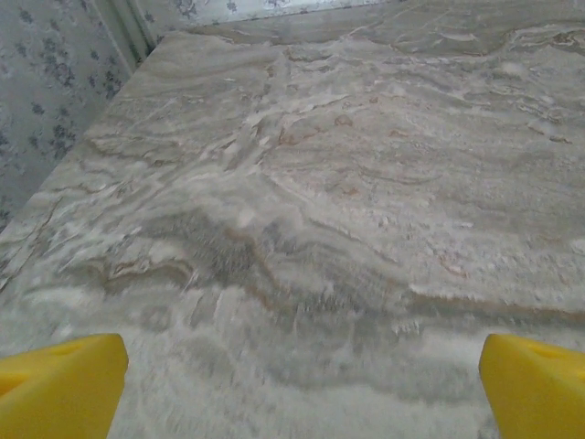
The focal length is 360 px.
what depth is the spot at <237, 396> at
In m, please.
0.154 meters

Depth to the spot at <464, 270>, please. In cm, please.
17.4 centimeters

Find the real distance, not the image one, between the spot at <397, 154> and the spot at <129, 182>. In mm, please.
194 millimeters

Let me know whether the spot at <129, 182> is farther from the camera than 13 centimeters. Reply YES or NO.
YES

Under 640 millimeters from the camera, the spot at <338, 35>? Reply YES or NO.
YES

